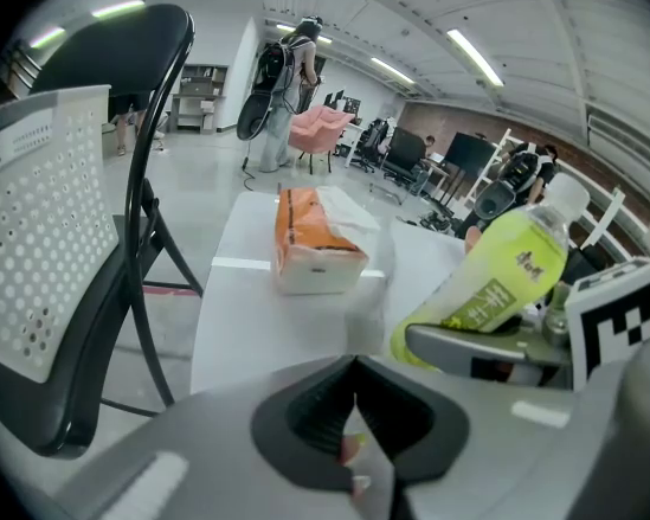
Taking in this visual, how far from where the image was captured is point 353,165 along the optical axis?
3497mm

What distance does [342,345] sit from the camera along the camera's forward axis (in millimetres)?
174

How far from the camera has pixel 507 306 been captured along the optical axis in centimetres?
7.9

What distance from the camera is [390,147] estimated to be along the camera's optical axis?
2.00 metres

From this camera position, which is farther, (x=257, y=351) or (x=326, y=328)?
(x=326, y=328)

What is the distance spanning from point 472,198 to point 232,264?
3605 millimetres

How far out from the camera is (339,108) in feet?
8.01

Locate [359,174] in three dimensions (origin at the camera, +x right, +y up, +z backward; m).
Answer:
(0.569, 1.499, -2.920)

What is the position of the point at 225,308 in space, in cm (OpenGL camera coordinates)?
(-10.1, -4.8, -16.8)

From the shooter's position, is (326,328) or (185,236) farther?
(185,236)

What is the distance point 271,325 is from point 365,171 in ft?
12.64

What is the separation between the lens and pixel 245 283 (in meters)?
0.20

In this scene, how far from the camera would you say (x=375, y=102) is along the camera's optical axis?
14.034 ft

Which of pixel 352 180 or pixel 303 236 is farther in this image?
pixel 352 180

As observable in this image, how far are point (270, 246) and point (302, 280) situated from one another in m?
0.10

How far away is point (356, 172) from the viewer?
303.2cm

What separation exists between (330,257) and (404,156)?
2.70 metres
